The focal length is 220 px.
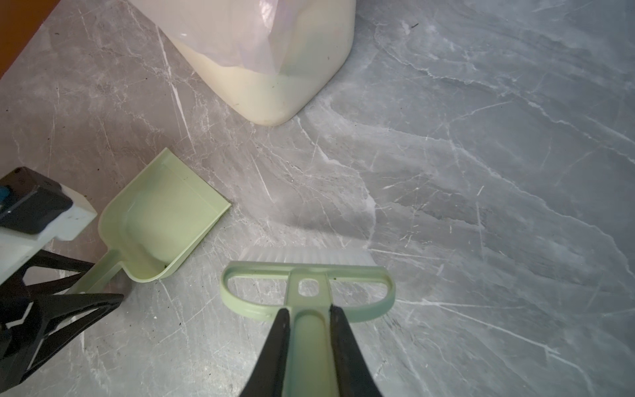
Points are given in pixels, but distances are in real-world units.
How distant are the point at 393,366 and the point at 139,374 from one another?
0.245m

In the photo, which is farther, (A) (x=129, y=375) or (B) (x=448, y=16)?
(B) (x=448, y=16)

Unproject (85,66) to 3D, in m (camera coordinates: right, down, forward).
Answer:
(-0.401, -0.209, 0.398)

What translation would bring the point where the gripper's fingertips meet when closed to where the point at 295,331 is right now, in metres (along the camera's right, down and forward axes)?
(-0.004, -0.004, -0.016)

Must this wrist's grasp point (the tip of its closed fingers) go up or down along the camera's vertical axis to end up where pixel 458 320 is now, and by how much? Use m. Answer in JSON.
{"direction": "down", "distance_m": 0.052}

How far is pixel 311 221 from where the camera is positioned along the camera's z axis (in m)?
0.238

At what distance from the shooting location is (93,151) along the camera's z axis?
329mm

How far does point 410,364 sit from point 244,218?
0.666ft

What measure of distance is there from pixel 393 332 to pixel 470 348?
60mm

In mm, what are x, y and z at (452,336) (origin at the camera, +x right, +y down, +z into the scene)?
(120, 114, 187)

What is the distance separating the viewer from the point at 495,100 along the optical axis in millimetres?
243

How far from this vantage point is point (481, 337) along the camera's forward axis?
0.183 meters

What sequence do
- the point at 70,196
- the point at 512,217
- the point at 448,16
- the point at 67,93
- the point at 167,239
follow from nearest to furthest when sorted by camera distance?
the point at 70,196 < the point at 512,217 < the point at 167,239 < the point at 448,16 < the point at 67,93

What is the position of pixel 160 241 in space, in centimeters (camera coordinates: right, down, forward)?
(-17.6, 5.6, 26.3)

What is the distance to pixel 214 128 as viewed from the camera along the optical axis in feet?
0.989

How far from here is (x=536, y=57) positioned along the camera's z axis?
0.250 m

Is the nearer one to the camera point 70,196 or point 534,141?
point 70,196

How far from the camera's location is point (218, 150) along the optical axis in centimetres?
28.9

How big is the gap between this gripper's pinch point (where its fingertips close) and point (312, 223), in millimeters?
144

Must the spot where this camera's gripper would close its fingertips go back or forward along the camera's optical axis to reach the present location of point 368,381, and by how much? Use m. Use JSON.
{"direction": "back", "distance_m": 0.039}

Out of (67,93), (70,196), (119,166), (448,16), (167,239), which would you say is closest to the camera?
(70,196)

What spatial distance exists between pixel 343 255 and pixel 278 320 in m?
0.146

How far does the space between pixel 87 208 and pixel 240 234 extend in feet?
0.416

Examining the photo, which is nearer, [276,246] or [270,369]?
[270,369]

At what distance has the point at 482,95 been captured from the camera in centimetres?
24.8

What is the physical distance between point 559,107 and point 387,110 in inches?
6.65

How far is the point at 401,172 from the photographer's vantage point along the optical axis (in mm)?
237
